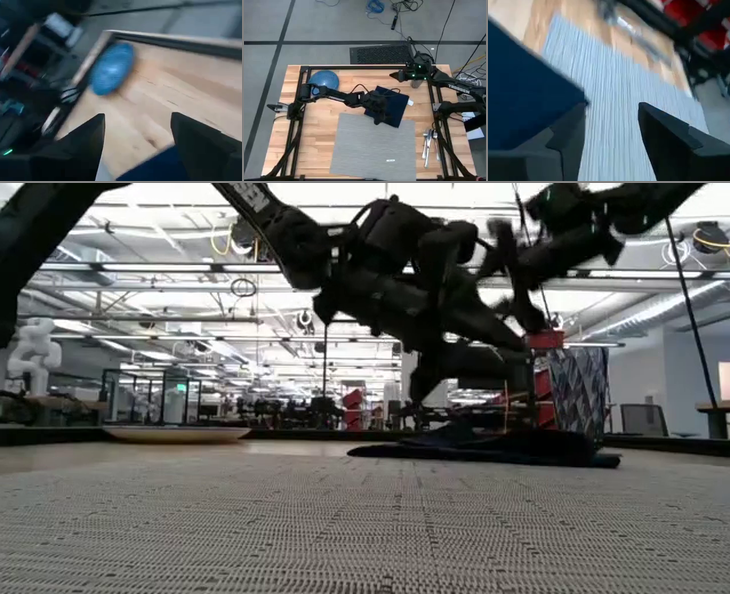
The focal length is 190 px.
Prompt: How much further along its pointing direction must the tool tip go to reach the level of the placemat located at (611, 81)?
Response: Still 0.150m.

